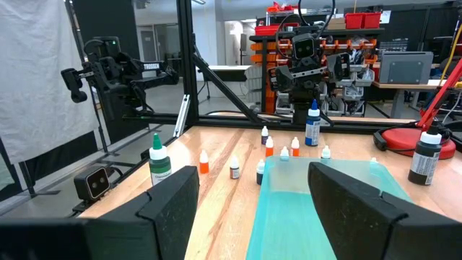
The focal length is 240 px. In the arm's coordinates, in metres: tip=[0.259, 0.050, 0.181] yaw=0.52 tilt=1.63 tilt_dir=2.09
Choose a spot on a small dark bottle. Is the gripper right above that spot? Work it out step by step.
Small dark bottle: at (426, 157)
Where the gripper would land: below the image
Gap right in the image: about 0.332 m
Gap up in the image: about 0.278 m
Image right, in the arm's axes = (cos(yaw), sin(yaw)) = (cos(0.52), sin(0.52)) = (0.868, 0.497)
Image up, in the arm's axes = (-sin(yaw), cos(yaw)) = (-0.497, 0.868)
Move = gap right * image right + gap up * image up = 0.332 * (0.868, 0.497) + 0.278 * (-0.497, 0.868) = (0.150, 0.406) m
New position = tip + move = (0.259, 0.050) + (0.150, 0.406) = (0.409, 0.456) m
Distance to move = sqrt(0.150^2 + 0.406^2) = 0.433 m
Lined up (within 0.02 m)? 0.433 >= 0.02, so no
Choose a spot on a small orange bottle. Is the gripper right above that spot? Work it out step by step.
Small orange bottle: at (204, 158)
Where the gripper would land: below the image
Gap right in the image: about -0.068 m
Gap up in the image: about 0.350 m
Image right, in the arm's axes = (cos(yaw), sin(yaw)) = (cos(0.52), sin(0.52)) = (0.868, 0.497)
Image up, in the arm's axes = (-sin(yaw), cos(yaw)) = (-0.497, 0.868)
Move = gap right * image right + gap up * image up = -0.068 * (0.868, 0.497) + 0.350 * (-0.497, 0.868) = (-0.233, 0.270) m
New position = tip + move = (0.259, 0.050) + (-0.233, 0.270) = (0.026, 0.320) m
Distance to move = sqrt((-0.233)^2 + 0.270^2) = 0.357 m
Lined up (within 0.02 m)? 0.357 >= 0.02, so no
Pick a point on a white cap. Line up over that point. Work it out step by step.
White cap: at (326, 151)
Where the gripper would land: below the image
Gap right in the image: about 0.190 m
Gap up in the image: about 0.362 m
Image right, in the arm's axes = (cos(yaw), sin(yaw)) = (cos(0.52), sin(0.52)) = (0.868, 0.497)
Image up, in the arm's axes = (-sin(yaw), cos(yaw)) = (-0.497, 0.868)
Move = gap right * image right + gap up * image up = 0.190 * (0.868, 0.497) + 0.362 * (-0.497, 0.868) = (-0.015, 0.409) m
New position = tip + move = (0.259, 0.050) + (-0.015, 0.409) = (0.244, 0.459) m
Distance to move = sqrt((-0.015)^2 + 0.409^2) = 0.409 m
Lined up before moving (within 0.02 m)? 0.409 >= 0.02, so no
